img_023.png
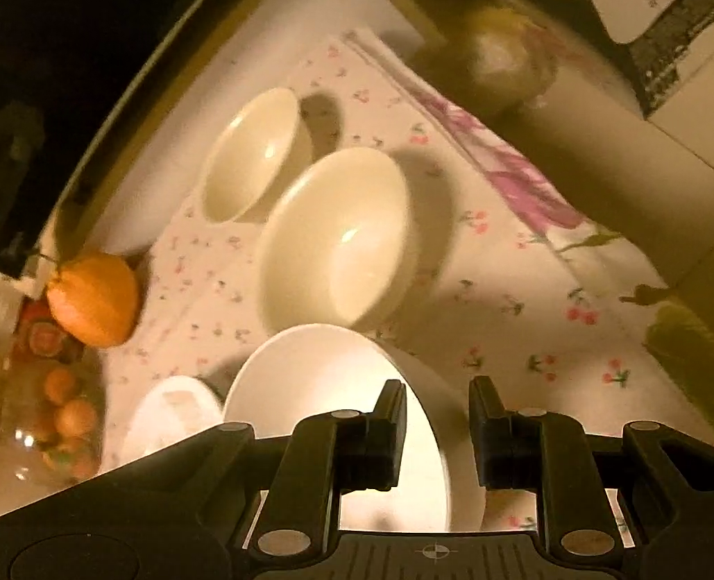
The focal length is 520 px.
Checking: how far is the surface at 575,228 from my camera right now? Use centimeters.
Depth: 22.1 cm.
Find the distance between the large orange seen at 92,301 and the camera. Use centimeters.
Close to 43.4 cm.
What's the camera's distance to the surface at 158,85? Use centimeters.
Around 42.8 cm.
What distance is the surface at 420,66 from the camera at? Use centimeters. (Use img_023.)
Close to 50.7 cm.
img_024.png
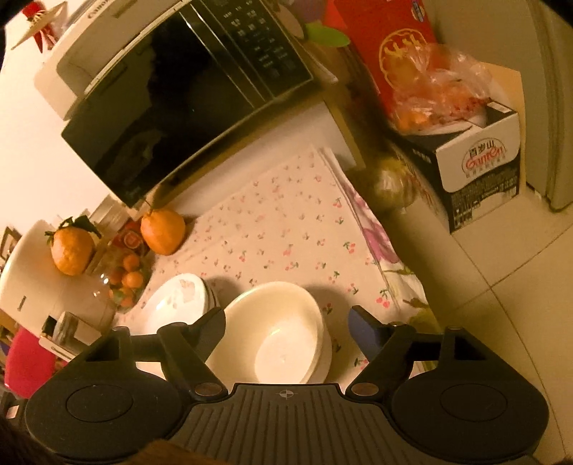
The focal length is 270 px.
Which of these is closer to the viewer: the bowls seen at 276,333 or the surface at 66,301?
The bowls seen at 276,333 is closest.
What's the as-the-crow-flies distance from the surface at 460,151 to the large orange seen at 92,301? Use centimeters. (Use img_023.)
Best guess: 35.2 cm.
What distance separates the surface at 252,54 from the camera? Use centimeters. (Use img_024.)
Approximately 33.0 cm.
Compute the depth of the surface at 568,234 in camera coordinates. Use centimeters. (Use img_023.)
About 21.8 cm.
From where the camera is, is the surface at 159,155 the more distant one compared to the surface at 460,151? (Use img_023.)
yes
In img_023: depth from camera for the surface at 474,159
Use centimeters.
Approximately 26.4 cm.
